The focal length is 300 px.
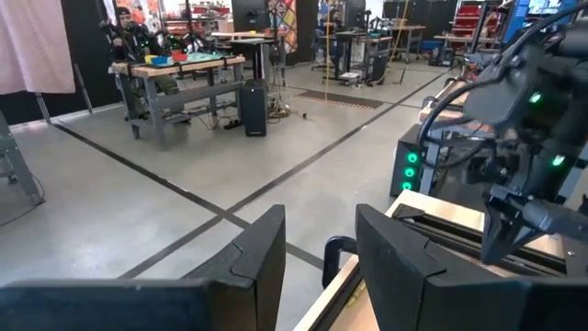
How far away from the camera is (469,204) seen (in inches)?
84.97

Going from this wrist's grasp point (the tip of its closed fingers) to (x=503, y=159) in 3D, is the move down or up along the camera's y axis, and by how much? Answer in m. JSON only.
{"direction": "up", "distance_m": 0.028}

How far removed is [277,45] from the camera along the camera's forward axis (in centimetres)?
493.8

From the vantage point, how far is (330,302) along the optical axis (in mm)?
492

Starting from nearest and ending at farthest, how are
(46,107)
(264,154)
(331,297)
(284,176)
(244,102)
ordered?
(331,297), (284,176), (264,154), (244,102), (46,107)

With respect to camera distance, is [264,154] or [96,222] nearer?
[96,222]

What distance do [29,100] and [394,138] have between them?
4901 millimetres

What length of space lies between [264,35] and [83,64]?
2667 millimetres

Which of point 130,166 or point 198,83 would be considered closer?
point 130,166

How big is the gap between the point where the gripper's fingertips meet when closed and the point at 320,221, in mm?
2088

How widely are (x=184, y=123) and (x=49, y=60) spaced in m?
1.753

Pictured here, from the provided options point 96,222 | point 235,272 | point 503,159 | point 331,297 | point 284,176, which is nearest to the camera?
point 235,272

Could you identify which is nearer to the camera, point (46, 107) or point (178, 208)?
point (178, 208)

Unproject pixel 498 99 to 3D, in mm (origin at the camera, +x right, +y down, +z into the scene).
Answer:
(194, -65, 282)

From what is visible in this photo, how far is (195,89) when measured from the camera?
3.421 meters

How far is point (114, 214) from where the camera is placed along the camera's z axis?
2.213 m

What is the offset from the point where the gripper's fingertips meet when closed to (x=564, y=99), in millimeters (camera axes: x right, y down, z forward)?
(239, -82, 164)

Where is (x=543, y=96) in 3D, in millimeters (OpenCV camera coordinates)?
(224, -65, 266)

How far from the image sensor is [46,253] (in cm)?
184.9

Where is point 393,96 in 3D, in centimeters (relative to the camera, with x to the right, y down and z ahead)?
(177.8, -130.6, 540.4)

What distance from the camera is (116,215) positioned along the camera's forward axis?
2213mm

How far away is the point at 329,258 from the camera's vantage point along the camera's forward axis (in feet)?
2.020

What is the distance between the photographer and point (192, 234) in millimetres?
2018

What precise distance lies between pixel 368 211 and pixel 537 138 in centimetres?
29.8

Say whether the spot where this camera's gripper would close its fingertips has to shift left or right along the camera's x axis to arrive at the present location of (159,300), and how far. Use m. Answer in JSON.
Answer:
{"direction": "left", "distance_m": 0.026}

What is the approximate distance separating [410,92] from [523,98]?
5849 millimetres

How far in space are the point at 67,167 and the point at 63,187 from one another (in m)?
0.454
